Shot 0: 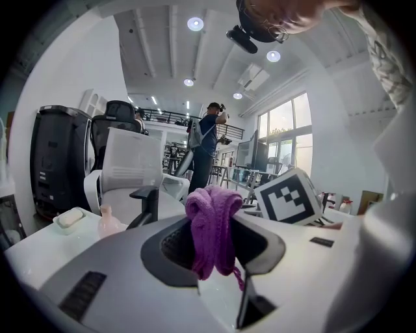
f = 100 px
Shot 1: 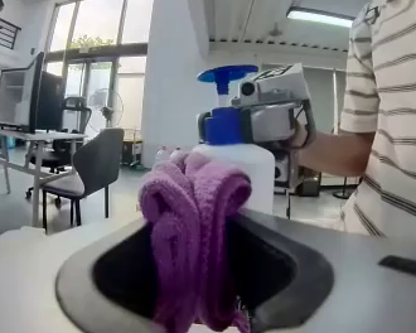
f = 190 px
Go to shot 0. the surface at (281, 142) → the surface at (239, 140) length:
2.63 m
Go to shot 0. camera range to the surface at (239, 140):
6.01 m
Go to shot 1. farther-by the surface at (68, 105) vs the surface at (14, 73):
1.05 m
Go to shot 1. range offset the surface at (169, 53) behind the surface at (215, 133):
3.10 m
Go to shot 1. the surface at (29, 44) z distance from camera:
3.07 m
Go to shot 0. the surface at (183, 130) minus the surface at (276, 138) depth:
1.12 m
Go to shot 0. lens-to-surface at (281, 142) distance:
3.87 m
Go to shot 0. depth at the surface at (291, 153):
3.34 m
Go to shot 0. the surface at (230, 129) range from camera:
5.87 m
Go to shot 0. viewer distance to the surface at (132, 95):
4.50 m
